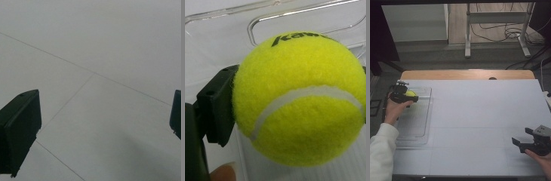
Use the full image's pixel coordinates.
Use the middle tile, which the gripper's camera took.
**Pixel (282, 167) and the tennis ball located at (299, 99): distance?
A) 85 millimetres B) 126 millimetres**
A

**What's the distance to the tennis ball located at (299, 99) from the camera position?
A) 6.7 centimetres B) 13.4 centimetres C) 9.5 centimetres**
A

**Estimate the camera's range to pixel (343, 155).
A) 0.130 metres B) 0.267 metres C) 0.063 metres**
A

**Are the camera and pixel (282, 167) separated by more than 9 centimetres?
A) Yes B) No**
A

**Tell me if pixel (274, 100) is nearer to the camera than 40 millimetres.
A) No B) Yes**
A

